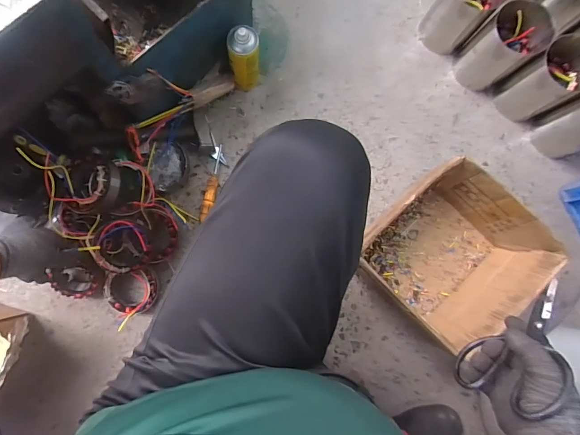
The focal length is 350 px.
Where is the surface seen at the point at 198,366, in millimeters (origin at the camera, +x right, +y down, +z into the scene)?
(-94, 151, 350)

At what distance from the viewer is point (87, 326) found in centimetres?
74.5

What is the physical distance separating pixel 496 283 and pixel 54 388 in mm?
964

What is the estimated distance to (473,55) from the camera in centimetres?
82.6

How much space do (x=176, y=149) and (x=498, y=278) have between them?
2.422 ft

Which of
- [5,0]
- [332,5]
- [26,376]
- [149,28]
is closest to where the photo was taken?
[5,0]

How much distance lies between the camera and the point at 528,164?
847mm

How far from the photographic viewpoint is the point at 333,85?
842mm

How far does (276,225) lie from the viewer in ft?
1.11

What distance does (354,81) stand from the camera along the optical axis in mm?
855

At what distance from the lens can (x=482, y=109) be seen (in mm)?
885

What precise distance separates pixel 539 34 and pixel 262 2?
616 mm

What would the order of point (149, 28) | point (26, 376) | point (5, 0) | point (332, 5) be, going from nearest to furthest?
point (5, 0) < point (149, 28) < point (26, 376) < point (332, 5)

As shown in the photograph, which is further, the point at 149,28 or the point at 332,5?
the point at 332,5

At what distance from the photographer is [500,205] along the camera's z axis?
0.76 m

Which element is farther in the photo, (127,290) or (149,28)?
(127,290)

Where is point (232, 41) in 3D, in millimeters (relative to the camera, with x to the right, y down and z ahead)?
(-116, -349, 687)

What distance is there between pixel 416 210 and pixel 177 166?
1.812 ft

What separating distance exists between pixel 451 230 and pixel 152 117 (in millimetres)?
699

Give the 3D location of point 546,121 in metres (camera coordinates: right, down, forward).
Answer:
(0.578, -0.219, 0.844)

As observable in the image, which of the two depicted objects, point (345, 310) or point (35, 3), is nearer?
point (35, 3)

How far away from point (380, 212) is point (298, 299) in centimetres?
54.7

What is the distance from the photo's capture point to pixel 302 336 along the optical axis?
0.38 meters
